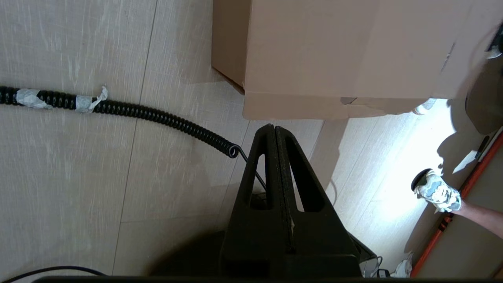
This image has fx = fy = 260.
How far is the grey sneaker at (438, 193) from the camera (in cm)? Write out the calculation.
Physical size ~ 19.6 cm
Opposite edges: (416, 176), (458, 209)
Size in the image = sqrt((458 - 416)**2 + (209 - 176)**2) = 53 px
Depth = focal length * physical size / size in the image = 260 * 19.6 / 53 = 96.2 cm
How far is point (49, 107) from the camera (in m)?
0.347
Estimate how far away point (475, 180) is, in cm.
118.8
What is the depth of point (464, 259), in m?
1.223
